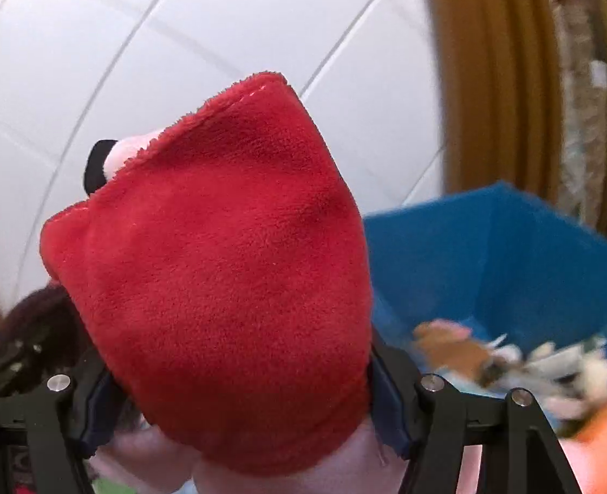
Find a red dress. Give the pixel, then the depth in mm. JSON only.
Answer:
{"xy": [221, 278], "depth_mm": 72}

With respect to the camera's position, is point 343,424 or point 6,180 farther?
point 6,180

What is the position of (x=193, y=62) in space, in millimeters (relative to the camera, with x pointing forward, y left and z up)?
(631, 232, 411)

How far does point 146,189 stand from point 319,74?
2.475 ft

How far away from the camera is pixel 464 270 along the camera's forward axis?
2.019 ft

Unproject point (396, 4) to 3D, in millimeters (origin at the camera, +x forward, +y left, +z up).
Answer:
(671, -269, 607)

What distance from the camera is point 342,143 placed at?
0.801m

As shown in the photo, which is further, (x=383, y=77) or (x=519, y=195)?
(x=383, y=77)

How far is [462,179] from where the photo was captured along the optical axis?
817 mm

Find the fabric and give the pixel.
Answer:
[37,316]

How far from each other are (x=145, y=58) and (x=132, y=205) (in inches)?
28.76

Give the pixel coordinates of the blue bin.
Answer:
(551, 268)

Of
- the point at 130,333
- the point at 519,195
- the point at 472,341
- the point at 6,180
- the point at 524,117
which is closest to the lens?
the point at 130,333

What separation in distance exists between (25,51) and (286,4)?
0.651 meters

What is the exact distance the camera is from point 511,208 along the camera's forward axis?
20.59 inches

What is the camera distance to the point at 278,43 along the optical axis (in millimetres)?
659

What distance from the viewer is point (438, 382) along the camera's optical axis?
80 mm

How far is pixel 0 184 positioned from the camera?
603mm

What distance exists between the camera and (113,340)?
0.069 m

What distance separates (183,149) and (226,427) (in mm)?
74
